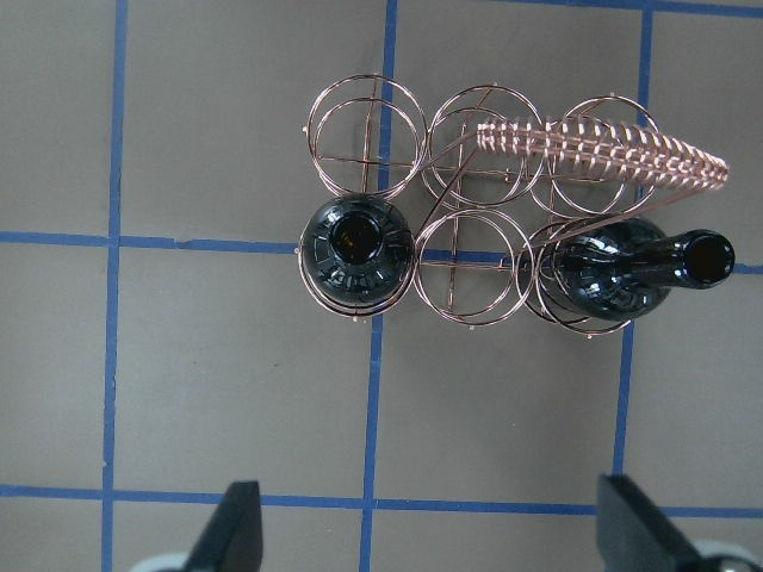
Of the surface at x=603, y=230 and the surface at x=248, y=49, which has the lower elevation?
surface at x=248, y=49
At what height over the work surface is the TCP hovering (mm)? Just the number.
359
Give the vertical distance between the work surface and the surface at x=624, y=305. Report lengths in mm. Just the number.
171
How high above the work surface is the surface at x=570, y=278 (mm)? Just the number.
151
